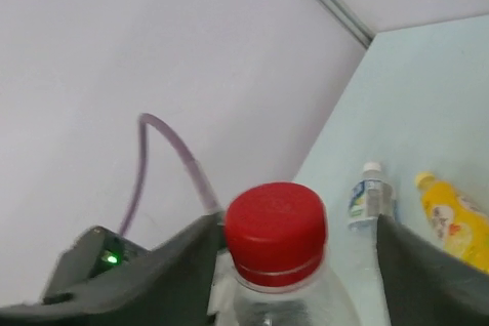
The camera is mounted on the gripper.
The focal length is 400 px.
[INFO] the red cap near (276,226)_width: 3.3 centimetres
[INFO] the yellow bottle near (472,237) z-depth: 44.9 centimetres
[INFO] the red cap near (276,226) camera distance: 12.6 centimetres
